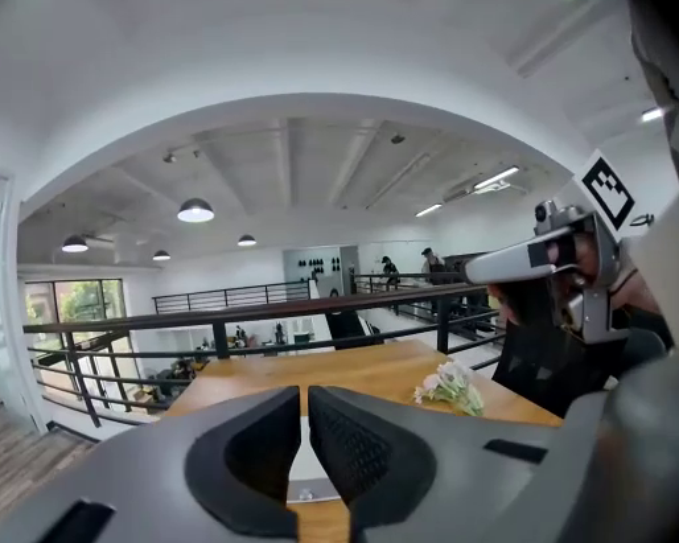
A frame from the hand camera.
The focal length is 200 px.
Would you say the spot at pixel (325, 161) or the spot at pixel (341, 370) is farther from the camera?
spot at pixel (325, 161)
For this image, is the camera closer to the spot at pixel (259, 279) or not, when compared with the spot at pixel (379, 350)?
No
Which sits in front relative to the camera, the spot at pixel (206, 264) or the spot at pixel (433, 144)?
spot at pixel (433, 144)
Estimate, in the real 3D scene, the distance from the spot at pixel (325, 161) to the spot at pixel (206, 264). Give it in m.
4.92
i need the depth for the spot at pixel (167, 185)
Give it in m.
3.31
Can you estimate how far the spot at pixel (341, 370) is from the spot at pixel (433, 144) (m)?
4.68
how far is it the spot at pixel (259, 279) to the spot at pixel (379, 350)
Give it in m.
5.97
